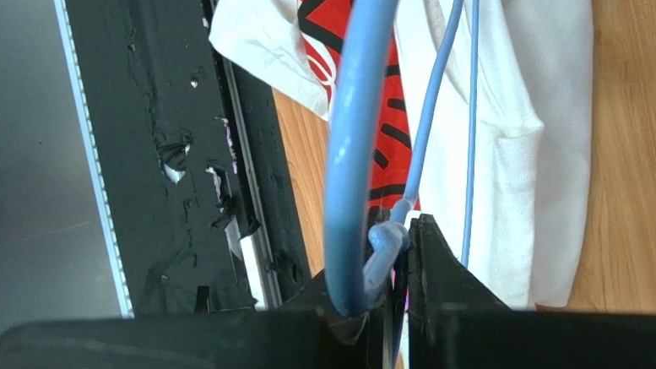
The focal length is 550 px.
**Question:** Depth comparison between the t-shirt at (539, 53) and the spot at pixel (399, 322): which is farther?
**Answer:** the t-shirt at (539, 53)

**Question:** Depth comparison between the spot at pixel (487, 24) and the spot at pixel (152, 43): which is farther?
**Answer:** the spot at pixel (152, 43)

**Question:** Depth comparison between the spot at pixel (148, 251) and the spot at pixel (577, 258): which is farther?
**Answer:** the spot at pixel (148, 251)

**Question:** What's the range from the camera to the spot at pixel (174, 301), in m?
**Answer:** 0.429 meters

**Question:** The spot at pixel (146, 242): more than 0.8 meters from the lens or not? Reply YES or NO.
**Answer:** NO

